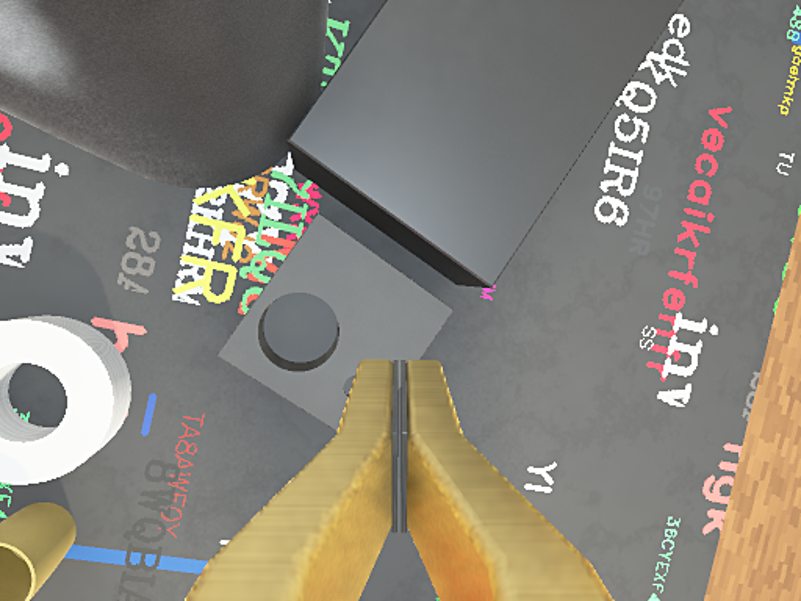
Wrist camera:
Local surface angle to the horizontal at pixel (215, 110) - 90 deg
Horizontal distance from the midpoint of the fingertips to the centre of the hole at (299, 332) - 1.1 inches
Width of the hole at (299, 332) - 1.3 inches
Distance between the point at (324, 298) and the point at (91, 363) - 3.8 inches
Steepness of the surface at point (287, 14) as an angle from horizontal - 90 deg
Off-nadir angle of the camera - 10 deg
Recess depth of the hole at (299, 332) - 0.8 inches
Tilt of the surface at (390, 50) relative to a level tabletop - 0 deg
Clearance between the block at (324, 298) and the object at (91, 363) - 1.7 inches
